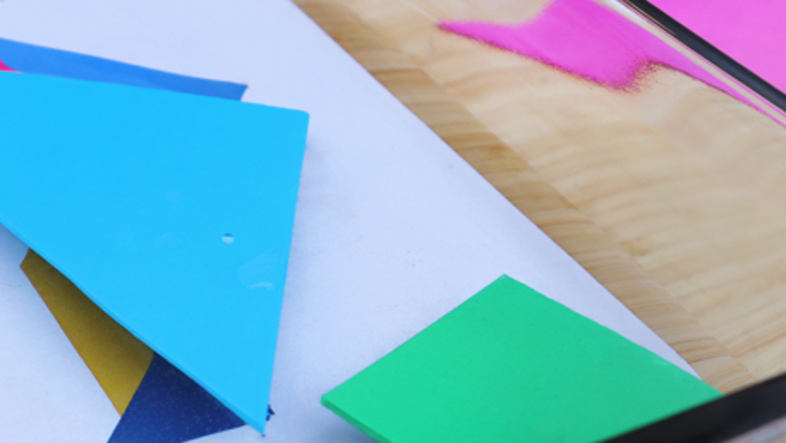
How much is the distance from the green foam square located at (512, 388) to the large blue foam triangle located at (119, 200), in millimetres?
101mm
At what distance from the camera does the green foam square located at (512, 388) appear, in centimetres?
30.1cm
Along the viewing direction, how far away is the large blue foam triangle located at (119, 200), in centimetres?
33.6cm
